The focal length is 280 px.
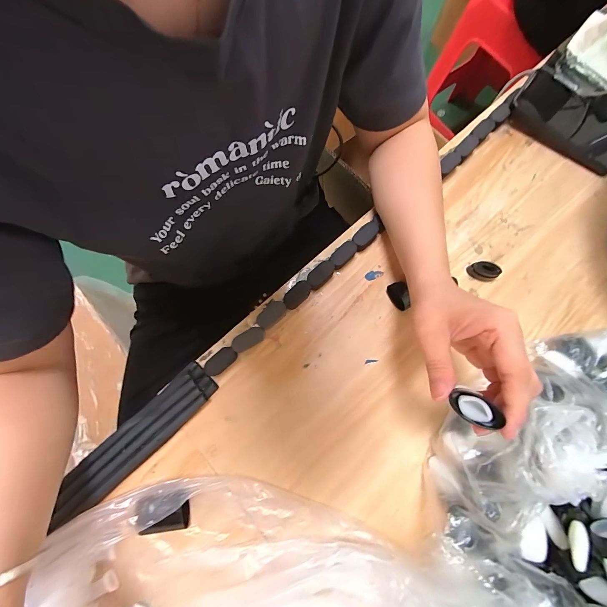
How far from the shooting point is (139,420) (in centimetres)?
29.0

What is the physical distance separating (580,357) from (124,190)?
441 millimetres

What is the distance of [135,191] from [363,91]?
234mm

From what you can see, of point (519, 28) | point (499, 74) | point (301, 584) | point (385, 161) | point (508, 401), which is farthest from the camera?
point (499, 74)

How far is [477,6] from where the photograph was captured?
0.746 metres

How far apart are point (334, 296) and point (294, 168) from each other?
0.490ft

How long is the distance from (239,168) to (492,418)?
28.2cm

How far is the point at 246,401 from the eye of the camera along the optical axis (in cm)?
30.8

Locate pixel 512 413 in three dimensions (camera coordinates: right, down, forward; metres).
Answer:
(0.135, 0.071, 0.180)

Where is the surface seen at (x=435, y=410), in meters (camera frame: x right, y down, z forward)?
(0.144, 0.118, 0.305)

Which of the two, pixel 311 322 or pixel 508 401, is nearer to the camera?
pixel 508 401

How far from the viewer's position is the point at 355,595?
0.259 m

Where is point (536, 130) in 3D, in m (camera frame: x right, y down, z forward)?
(0.334, -0.248, 0.399)

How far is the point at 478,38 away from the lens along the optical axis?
76.3cm

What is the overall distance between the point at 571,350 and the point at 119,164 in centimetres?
43.8

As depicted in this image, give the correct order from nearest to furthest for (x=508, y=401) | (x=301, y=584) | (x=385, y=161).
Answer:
(x=508, y=401) < (x=301, y=584) < (x=385, y=161)

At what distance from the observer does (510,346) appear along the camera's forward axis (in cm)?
18.7

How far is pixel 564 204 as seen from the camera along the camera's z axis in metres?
0.361

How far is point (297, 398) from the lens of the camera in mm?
312

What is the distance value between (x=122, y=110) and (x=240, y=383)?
25.4cm

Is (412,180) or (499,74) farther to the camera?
(499,74)

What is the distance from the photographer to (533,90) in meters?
0.394

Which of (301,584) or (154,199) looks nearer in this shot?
(154,199)
